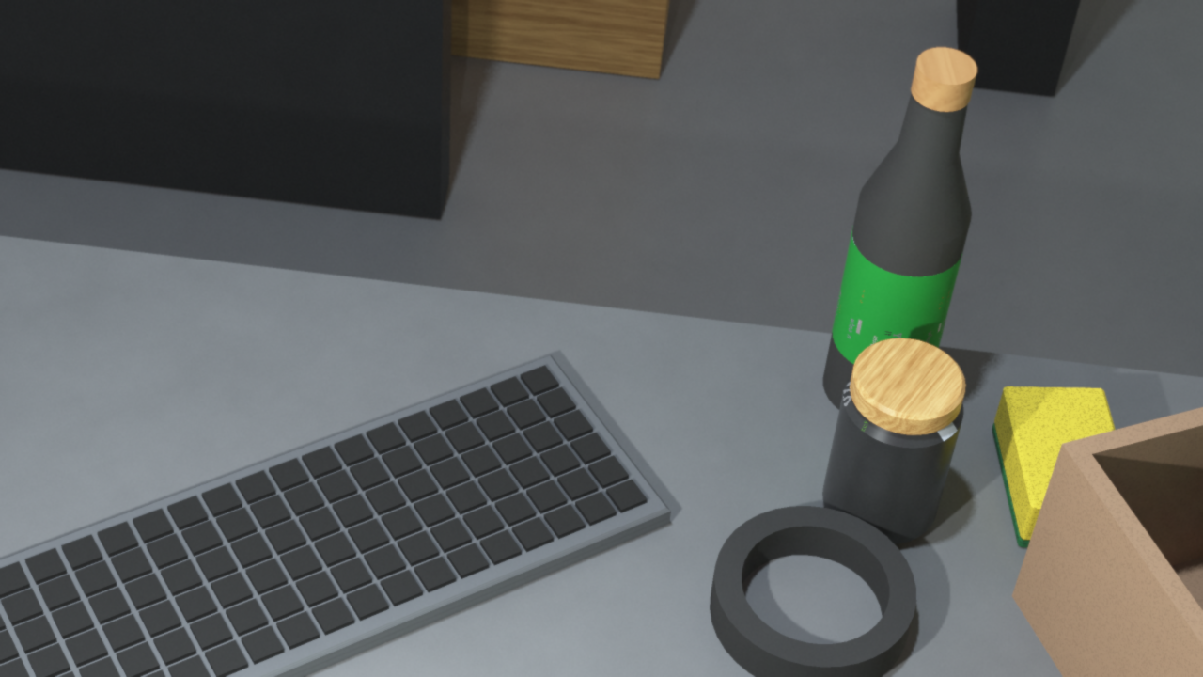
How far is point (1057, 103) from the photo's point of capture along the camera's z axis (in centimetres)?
239.0

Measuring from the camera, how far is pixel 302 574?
1.05 meters

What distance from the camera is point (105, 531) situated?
3.470ft

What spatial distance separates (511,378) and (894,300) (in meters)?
0.22

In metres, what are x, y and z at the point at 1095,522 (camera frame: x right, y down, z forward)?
(0.236, 0.088, 0.987)

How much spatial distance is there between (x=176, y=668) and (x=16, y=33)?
47.95 inches

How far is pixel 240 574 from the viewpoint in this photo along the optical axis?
1.04 metres

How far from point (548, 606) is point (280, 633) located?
13.8 cm

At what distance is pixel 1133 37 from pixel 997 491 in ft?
4.88

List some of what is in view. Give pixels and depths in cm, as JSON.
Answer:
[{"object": "jar", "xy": [896, 437], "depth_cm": 104.4}]

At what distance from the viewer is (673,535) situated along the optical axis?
1101 millimetres

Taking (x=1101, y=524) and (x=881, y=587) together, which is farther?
(x=881, y=587)

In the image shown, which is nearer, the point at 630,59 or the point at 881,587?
the point at 881,587

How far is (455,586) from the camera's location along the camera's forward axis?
1051mm

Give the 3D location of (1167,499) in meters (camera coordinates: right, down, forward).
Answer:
(0.289, 0.082, 1.054)

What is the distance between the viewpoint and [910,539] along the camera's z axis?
1.10 meters

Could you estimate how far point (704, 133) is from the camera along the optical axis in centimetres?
231.3

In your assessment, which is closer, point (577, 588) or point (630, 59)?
point (577, 588)
